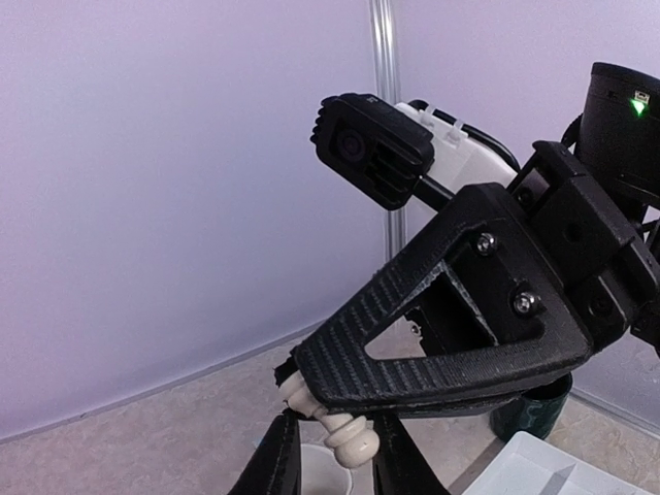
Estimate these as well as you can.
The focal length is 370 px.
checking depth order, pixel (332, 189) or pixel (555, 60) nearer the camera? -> pixel (555, 60)
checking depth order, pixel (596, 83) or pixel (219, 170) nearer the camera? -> pixel (596, 83)
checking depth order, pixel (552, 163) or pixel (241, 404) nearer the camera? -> pixel (552, 163)
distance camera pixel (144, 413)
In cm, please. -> 44.4
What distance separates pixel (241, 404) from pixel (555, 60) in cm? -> 63.7
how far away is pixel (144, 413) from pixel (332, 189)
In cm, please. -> 47.4
